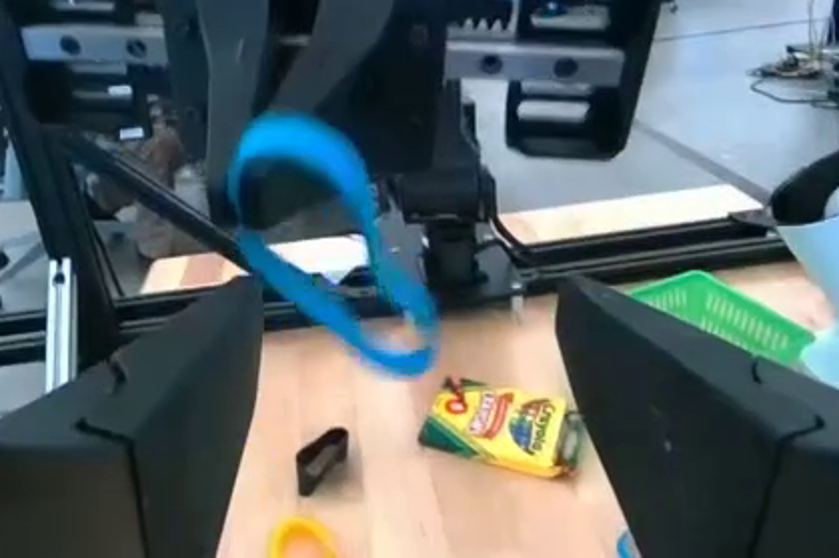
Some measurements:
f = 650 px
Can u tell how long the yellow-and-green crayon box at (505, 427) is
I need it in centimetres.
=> 10.9 cm
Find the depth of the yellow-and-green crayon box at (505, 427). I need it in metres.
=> 0.482 m
